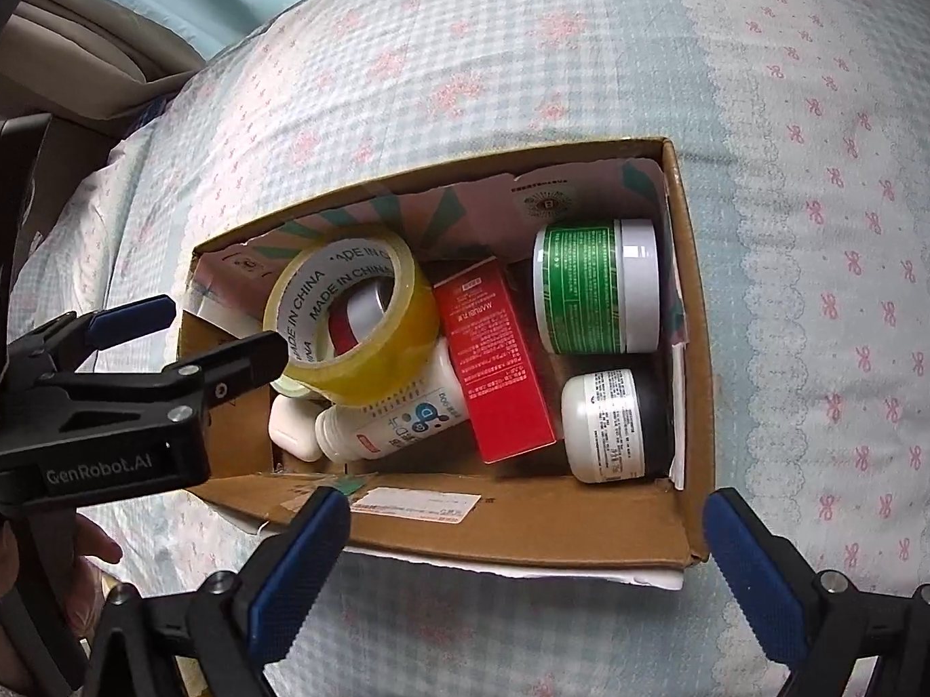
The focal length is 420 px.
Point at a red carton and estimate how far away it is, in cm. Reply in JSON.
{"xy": [494, 370], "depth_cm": 21.3}
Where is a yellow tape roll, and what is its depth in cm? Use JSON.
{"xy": [313, 281], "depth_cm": 22.3}
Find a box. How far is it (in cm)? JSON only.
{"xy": [532, 517], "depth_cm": 17.8}
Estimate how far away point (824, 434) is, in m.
0.199
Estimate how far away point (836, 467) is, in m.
0.194
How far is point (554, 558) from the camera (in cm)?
14.2
